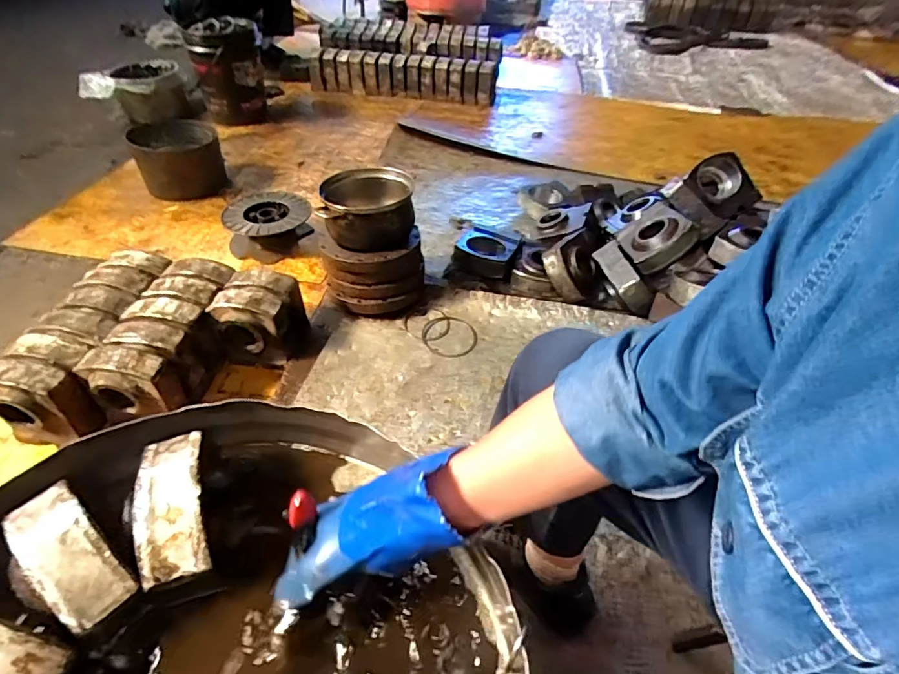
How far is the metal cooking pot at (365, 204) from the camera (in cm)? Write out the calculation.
Endpoints: (315, 209), (414, 209)
Real span ≈ 24.1 cm
Span in the image = 414 - 315 = 99 px
Focal length ≈ 500 px
Distance = focal length * real span / span in the image = 500 * 24.1 / 99 = 121.7 cm
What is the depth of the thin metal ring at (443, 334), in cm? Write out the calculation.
Endpoints: (420, 337), (478, 337)
Real span ≈ 14.6 cm
Span in the image = 478 - 420 = 58 px
Distance = focal length * real span / span in the image = 500 * 14.6 / 58 = 125.9 cm
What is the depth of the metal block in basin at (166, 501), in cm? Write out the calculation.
Endpoints: (161, 441), (172, 581)
Real span ≈ 14.5 cm
Span in the image = sqrt((172 - 161)^2 + (581 - 441)^2) = 140 px
Distance = focal length * real span / span in the image = 500 * 14.5 / 140 = 51.8 cm
